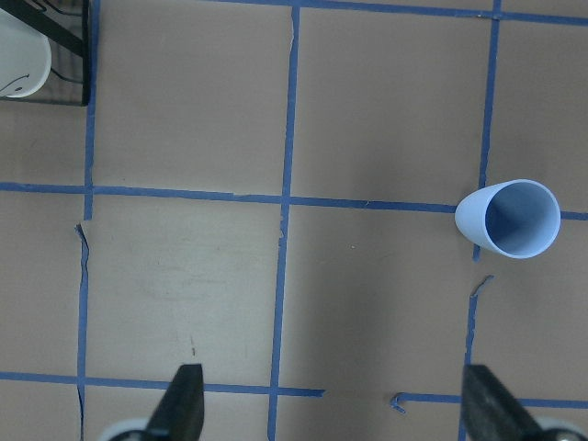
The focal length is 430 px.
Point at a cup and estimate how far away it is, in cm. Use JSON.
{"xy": [511, 218], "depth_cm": 50.1}
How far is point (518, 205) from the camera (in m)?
0.480
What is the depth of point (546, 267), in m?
0.532
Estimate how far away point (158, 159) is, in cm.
52.0
